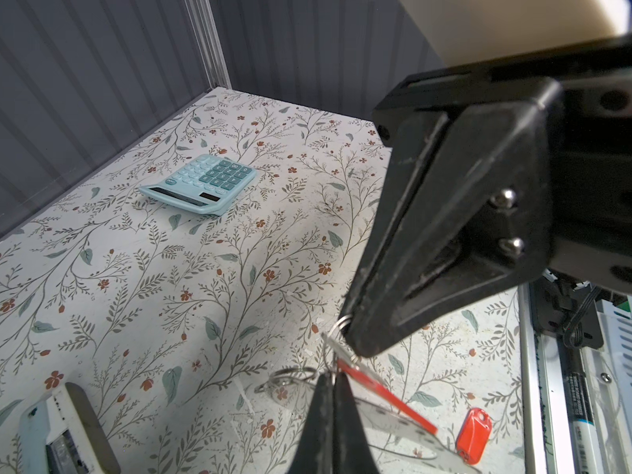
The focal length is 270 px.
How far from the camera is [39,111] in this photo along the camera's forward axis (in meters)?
0.447

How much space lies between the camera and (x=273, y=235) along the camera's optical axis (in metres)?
0.407

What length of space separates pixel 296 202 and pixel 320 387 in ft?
1.236

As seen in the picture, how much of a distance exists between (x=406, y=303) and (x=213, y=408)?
0.265 meters

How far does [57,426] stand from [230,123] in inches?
20.48

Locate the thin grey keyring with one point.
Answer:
[403,427]

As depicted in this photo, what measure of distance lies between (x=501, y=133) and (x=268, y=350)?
30.0cm

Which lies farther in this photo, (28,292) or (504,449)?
(28,292)

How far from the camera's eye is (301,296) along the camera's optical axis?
34.6 centimetres

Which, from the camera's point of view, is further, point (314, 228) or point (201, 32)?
point (201, 32)

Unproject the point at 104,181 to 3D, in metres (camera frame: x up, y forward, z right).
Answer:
(0.090, 0.491, -0.370)

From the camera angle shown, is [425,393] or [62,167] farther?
[62,167]

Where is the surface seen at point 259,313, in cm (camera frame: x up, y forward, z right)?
(-8.9, 33.4, -6.8)

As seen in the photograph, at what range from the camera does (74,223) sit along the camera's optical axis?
435mm

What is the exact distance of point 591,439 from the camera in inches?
9.22

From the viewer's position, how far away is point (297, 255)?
38.3 cm

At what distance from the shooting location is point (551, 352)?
0.289m

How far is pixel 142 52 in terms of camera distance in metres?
0.557
